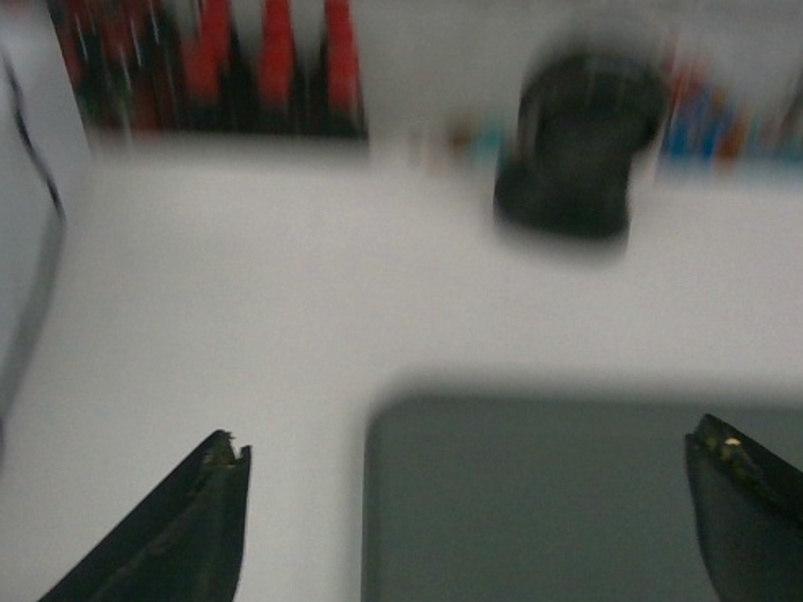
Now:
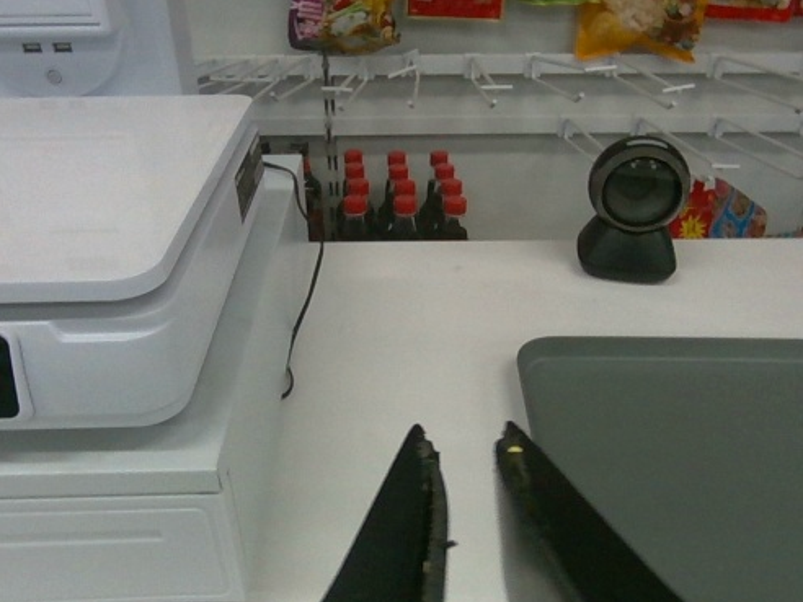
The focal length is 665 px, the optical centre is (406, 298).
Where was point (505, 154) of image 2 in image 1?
out of view
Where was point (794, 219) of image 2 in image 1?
[769, 104]
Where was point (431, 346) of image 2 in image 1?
[246, 379]
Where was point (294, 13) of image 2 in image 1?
out of view
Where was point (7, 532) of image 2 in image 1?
out of view
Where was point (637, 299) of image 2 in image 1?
[566, 290]
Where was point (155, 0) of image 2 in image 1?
out of view
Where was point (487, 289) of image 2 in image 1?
[352, 261]
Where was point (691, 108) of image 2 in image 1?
out of view
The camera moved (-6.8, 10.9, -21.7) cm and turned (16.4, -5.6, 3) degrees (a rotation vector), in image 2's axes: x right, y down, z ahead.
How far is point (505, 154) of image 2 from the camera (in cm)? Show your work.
In image 1: out of view, so can't triangulate
Depth ~ 113.4 cm
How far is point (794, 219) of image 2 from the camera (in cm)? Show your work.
In image 1: (769, 104)
Lens distortion: small
Corrected for the turn = (769, 104) rotated by (-16.4, 5.6, -3) degrees = (833, 274)
Disparity in y = 274 - 219 = 55 px
Pixels from centre = 274 - 298 = -24 px
Depth = (focal length * move down - pixels from centre * move ahead) / disparity = (665 * 10.9 - (-24) * (-21.7)) / 55 = (7248.5 - 520.8) / 55 = 6727.7 / 55 = 122.3 cm
